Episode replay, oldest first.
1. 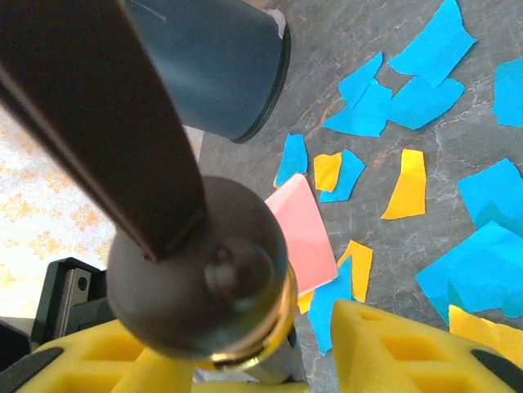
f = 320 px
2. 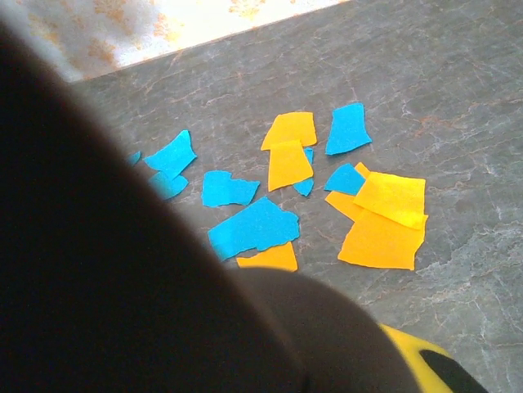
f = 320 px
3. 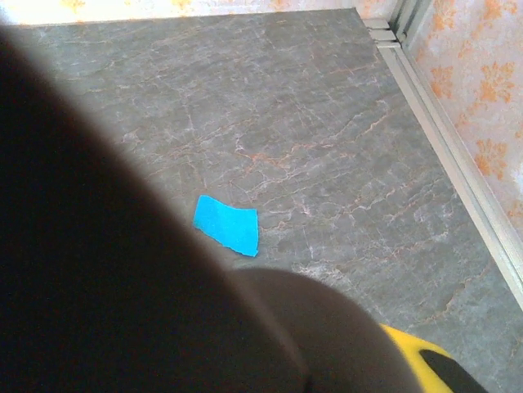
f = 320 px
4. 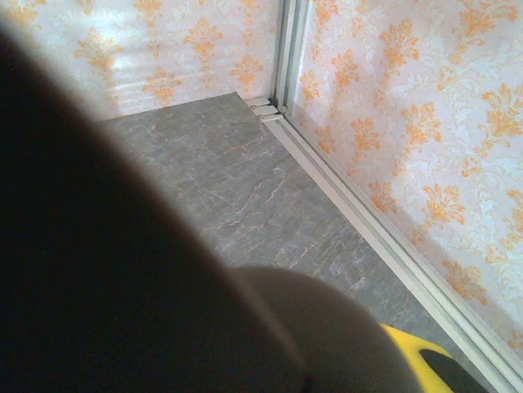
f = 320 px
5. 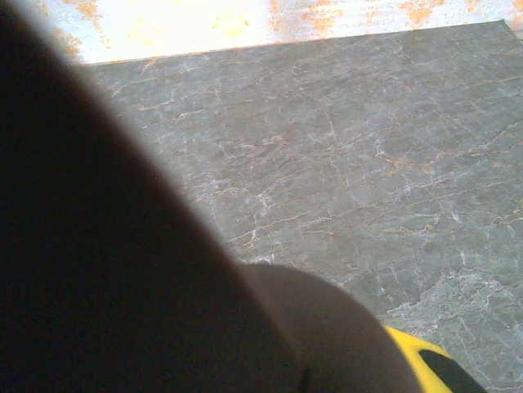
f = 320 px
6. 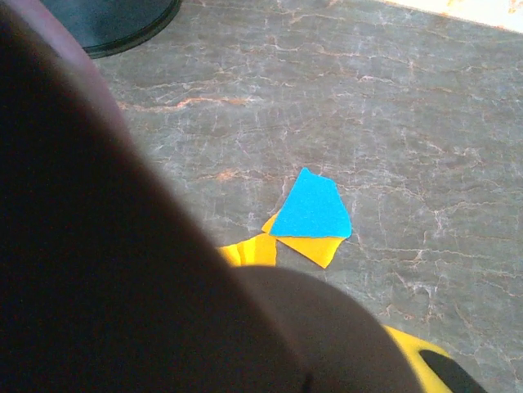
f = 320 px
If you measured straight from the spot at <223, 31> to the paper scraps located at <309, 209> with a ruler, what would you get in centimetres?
28.4
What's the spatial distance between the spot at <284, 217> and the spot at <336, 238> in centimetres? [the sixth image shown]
5.0
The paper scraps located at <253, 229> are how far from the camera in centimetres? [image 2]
32.8
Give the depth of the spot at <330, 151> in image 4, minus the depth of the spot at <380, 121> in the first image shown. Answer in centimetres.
20.5
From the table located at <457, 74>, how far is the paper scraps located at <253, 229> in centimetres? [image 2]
28.0
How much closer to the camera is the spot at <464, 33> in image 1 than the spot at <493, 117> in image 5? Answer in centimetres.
10.4
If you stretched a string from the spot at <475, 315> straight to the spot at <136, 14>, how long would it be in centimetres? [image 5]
57.7
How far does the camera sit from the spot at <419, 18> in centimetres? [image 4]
32.1
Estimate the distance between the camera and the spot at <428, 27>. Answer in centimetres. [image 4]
31.6
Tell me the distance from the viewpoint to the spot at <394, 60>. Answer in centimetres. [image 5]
45.0
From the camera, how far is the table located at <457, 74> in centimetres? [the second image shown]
34.7
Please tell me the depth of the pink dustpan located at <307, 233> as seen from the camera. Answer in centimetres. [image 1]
38.7
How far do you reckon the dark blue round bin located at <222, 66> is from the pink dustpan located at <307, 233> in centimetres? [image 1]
26.7
